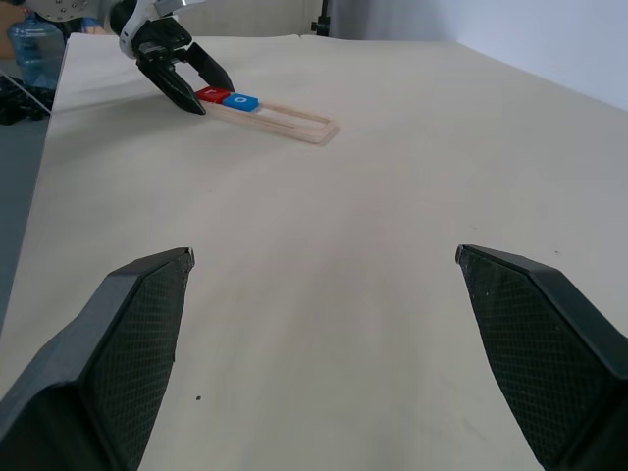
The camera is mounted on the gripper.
3D distance between the spot at (227, 391) and the spot at (173, 265) = 10.7cm
d(the spot at (286, 277), the spot at (532, 308)) = 17.3cm
sensor-to-spot at (532, 308) distance = 7.2cm
closest between the spot at (493, 293) and the spot at (246, 342) = The spot at (493, 293)
the spot at (227, 391) distance from viewpoint = 17.5cm
